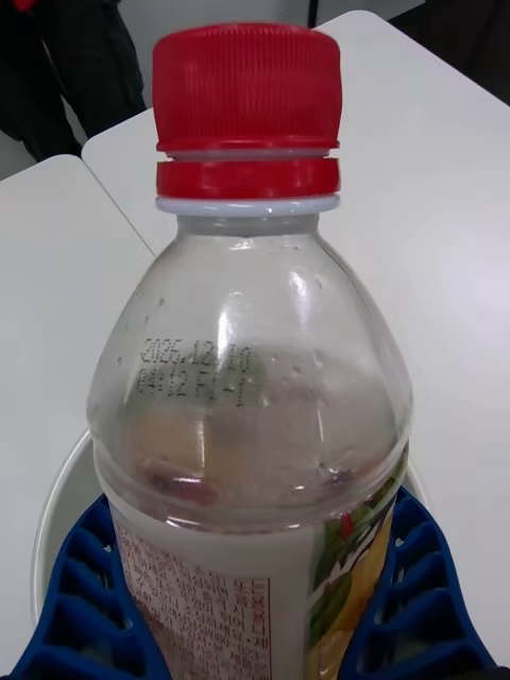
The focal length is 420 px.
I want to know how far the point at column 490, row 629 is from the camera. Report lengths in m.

It's roughly 0.379 m from the lens.

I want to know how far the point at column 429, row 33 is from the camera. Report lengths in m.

It's roughly 1.623 m from the lens.

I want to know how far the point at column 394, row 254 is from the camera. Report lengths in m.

It's roughly 0.547 m from the lens.

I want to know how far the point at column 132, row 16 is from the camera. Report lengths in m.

It's roughly 1.188 m from the lens.

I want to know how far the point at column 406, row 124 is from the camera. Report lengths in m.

It's roughly 0.642 m from the lens.

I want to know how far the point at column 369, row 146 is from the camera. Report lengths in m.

It's roughly 0.625 m from the lens.

